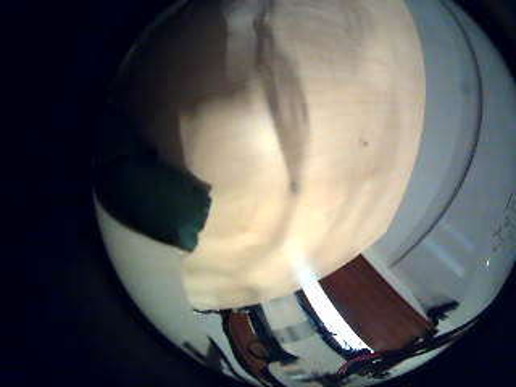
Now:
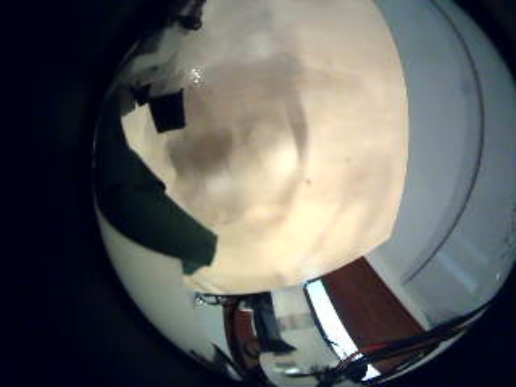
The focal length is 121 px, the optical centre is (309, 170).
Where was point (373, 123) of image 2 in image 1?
[398, 86]
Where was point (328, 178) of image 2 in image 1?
[330, 177]
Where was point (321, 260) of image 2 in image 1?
[315, 274]
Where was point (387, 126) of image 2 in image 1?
[410, 97]
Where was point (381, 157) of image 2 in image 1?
[401, 140]
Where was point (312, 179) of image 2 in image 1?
[299, 183]
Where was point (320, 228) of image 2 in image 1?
[313, 248]
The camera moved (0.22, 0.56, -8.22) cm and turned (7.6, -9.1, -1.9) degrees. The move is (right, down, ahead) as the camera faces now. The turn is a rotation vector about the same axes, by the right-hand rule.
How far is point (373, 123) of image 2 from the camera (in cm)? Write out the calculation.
Same point in image 1: (398, 86)
Lens distortion: too large to triangulate
Depth ≈ 15.6 cm
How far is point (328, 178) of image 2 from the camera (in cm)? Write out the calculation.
Same point in image 1: (330, 177)
Lens distortion: small
Corrected for the turn = (330, 177) rotated by (-7.6, 9.1, 1.9) degrees = (351, 195)
Shift in x = 351 - 328 = 23 px
Pixels from centre = 351 - 309 = 42 px
Depth = (focal length × move right - pixels from centre × move ahead) / shift = (121 × 0.22 - 42 × (-8.22)) / 23 = (26.62 - (-345.24)) / 23 = 371.86 / 23 = 16.2 cm
